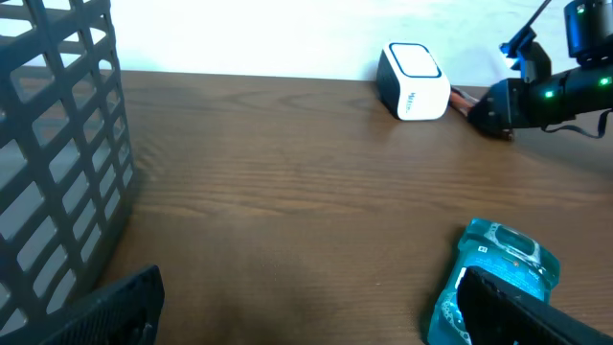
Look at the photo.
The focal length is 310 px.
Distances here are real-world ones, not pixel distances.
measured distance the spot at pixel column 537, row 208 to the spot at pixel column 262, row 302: 0.331 meters
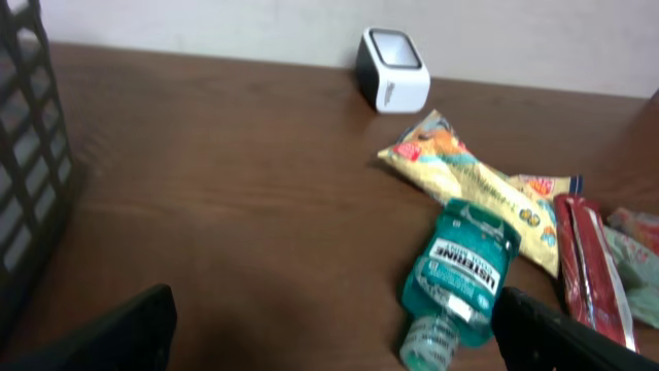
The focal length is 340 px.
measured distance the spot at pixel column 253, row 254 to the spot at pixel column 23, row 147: 0.163 meters
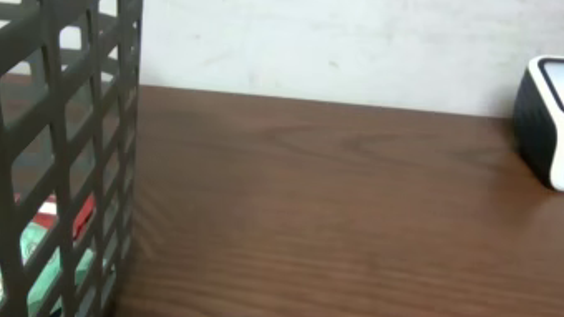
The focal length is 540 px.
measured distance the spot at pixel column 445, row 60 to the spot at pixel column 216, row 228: 0.341 meters
